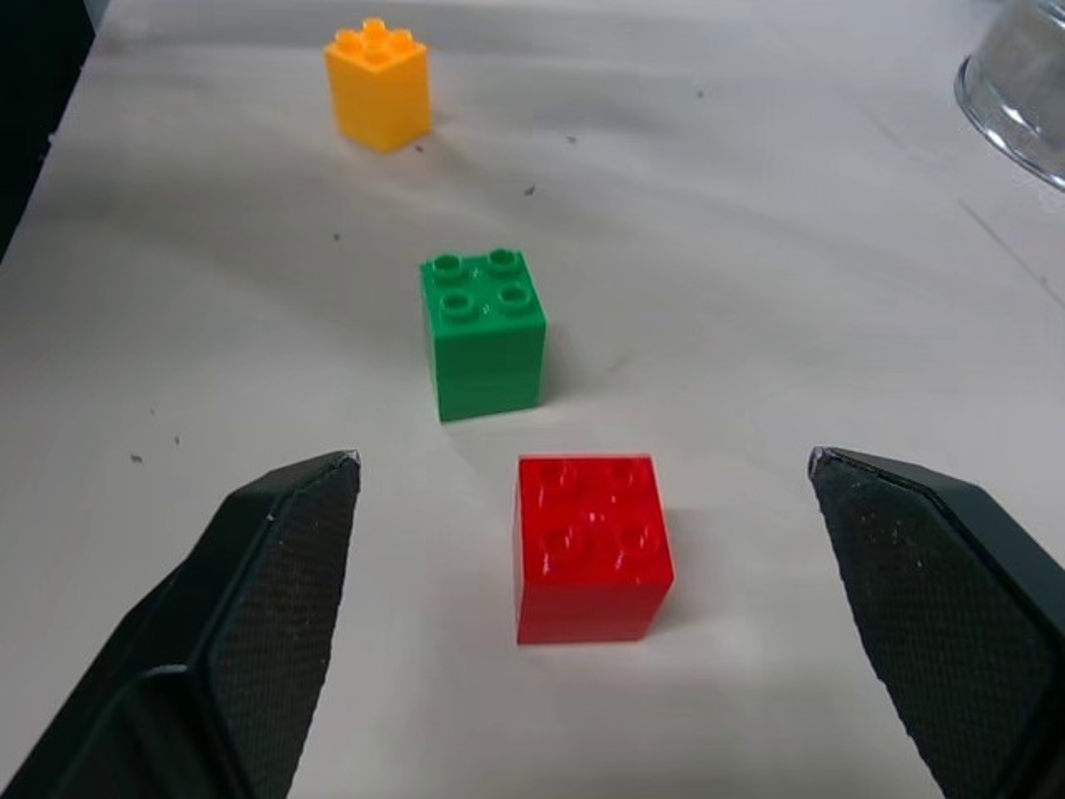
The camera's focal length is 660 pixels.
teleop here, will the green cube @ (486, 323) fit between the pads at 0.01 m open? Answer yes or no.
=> no
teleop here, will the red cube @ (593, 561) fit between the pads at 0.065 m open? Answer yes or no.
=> yes
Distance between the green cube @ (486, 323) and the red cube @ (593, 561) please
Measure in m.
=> Looks like 0.069 m.
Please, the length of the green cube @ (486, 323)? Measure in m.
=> around 0.044 m
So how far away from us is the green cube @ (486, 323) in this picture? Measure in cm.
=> I'd estimate 17.1 cm.
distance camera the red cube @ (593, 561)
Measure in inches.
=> 5.2 in, roughly.
